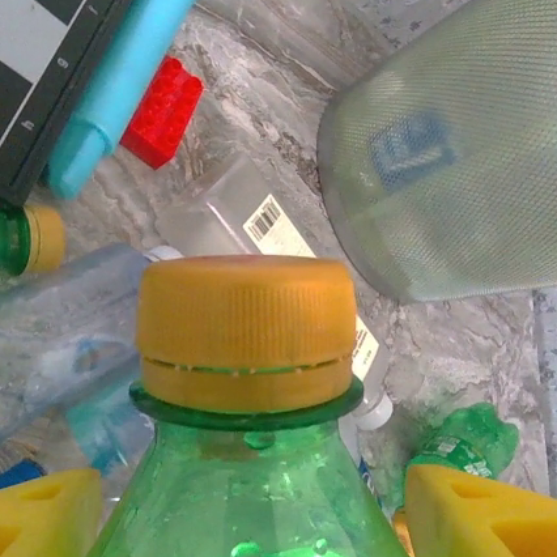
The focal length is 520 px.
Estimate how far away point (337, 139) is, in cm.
41.1
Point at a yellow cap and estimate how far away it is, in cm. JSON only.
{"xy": [242, 334], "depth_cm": 6.4}
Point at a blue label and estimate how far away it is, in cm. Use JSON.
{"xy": [413, 148], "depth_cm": 35.4}
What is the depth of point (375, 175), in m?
0.380
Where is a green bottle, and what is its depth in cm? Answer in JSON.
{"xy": [247, 514], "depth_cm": 6.5}
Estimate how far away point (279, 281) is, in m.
0.064
